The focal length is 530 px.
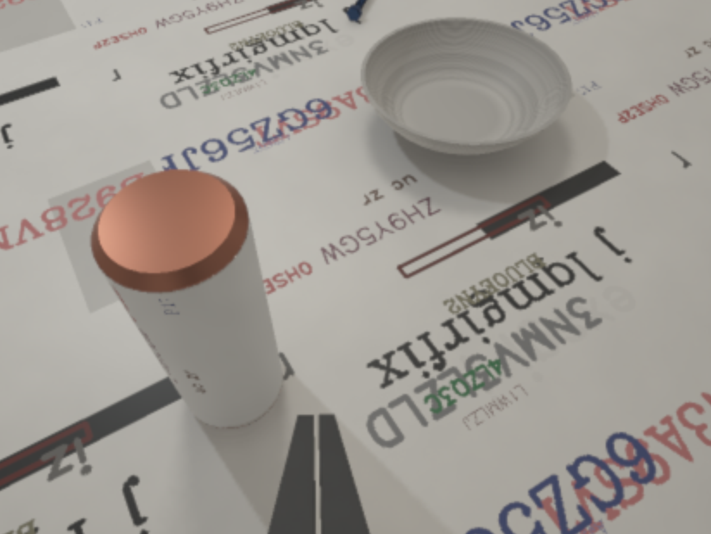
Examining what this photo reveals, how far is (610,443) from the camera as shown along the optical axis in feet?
0.88

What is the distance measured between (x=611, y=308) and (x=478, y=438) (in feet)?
0.38

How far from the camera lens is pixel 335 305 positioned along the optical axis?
1.025ft

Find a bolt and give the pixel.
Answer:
(359, 6)

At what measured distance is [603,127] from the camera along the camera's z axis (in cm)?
40.8

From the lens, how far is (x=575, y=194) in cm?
36.8

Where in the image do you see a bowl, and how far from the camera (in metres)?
(465, 83), 0.430 metres

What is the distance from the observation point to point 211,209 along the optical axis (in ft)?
0.58

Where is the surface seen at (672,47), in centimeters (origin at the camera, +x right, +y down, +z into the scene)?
(25.9, -17.9, 46.7)

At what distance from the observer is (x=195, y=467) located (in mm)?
255

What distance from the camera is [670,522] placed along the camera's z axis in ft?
0.81

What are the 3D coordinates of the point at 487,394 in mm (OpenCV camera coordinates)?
(68, 67, 282)

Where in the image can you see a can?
[194,291]

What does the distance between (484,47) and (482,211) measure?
0.494 ft

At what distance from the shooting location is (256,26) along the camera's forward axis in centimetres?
48.3

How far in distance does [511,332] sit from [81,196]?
0.29 m

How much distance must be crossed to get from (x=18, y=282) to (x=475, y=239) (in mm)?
286
